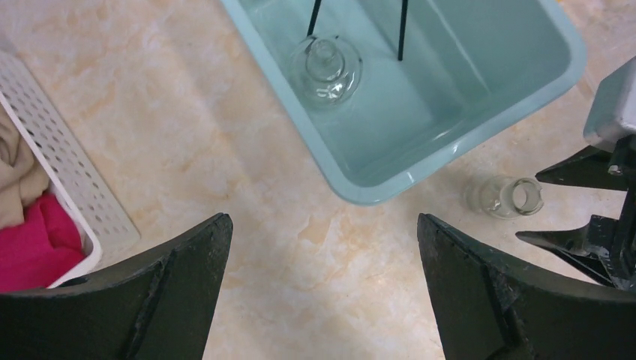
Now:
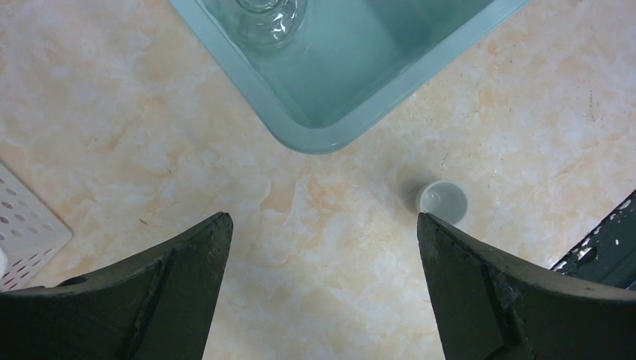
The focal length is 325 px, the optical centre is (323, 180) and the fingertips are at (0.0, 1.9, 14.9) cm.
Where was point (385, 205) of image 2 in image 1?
[405, 250]
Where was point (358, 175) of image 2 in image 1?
[384, 220]
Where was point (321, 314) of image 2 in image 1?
[337, 339]
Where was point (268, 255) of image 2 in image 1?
[299, 279]
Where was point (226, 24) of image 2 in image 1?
[292, 85]
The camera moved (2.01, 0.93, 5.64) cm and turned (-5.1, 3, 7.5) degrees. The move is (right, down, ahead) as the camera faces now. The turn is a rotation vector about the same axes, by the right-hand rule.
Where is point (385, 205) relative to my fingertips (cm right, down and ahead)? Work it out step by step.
In image 1: (405, 250)
Lens distortion: small
Without the rotation = (405, 250) rotated by (5.1, -3, -7.5) degrees = (392, 210)
Parallax in x = 392 - 385 = 7 px, too small to triangulate
Depth ~ 32.4 cm
Right of the camera = (x - centre x) * depth / focal length = (385 - 323) * 32.4 / 325 = 6.2 cm
Down from the camera = (y - centre y) * depth / focal length = (205 - 180) * 32.4 / 325 = 2.5 cm
Offset = (right, down, depth) - fingertips = (6.2, 2.5, 32.4) - (0.0, 1.9, 14.9) = (6.2, 0.6, 17.5) cm
Between the fingers? no
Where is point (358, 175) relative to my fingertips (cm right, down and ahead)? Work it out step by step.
In image 1: (384, 220)
Lens distortion: small, but there's too little parallax to triangulate reliably
Depth ~ 32.2 cm
Right of the camera = (x - centre x) * depth / focal length = (358 - 323) * 32.2 / 325 = 3.5 cm
Down from the camera = (y - centre y) * depth / focal length = (175 - 180) * 32.2 / 325 = -0.5 cm
Offset = (right, down, depth) - fingertips = (3.5, -0.5, 32.2) - (0.0, 1.9, 14.9) = (3.5, -2.4, 17.3) cm
Between the fingers? no
